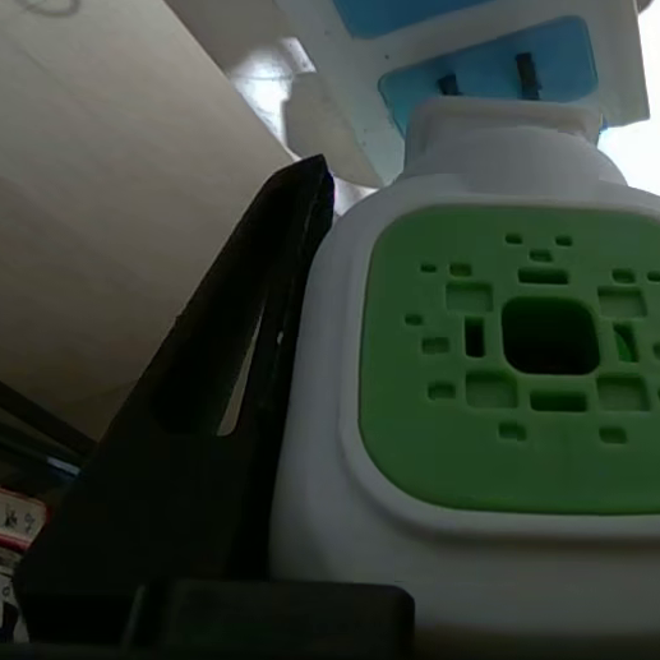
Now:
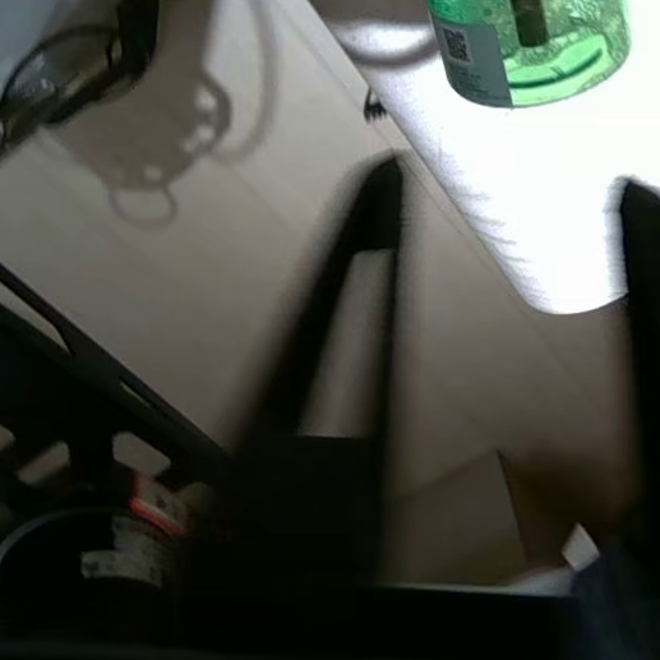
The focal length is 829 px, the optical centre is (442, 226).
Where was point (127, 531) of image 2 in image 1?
out of view
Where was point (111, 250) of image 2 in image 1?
[6, 51]
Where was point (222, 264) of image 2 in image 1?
[136, 82]
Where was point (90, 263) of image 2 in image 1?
out of view
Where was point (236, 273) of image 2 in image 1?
[151, 94]
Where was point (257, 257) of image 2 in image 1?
[176, 79]
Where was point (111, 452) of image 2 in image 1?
out of view
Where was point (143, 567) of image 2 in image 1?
out of view
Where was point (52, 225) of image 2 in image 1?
out of view
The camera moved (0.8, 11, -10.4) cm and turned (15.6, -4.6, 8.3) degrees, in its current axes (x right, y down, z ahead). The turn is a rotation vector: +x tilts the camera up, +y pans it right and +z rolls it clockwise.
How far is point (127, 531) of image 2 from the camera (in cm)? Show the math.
Same point in image 1: out of view, so can't triangulate
Estimated depth ≈ 42.0 cm
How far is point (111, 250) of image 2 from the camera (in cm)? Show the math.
Same point in image 1: (6, 51)
Lens distortion: small
Corrected for the turn = (6, 51) rotated by (-15.6, 4.6, -8.3) degrees = (88, 338)
Disparity in y = 338 − 250 = 88 px
Pixels from centre = 338 − 226 = 112 px
Depth = (focal length × move down − pixels from centre × move ahead) ÷ disparity = (829 × 11 − 112 × (-10.4)) ÷ 88 = (9119 − (-1164.8)) ÷ 88 = 10283.8 ÷ 88 = 116.9 cm
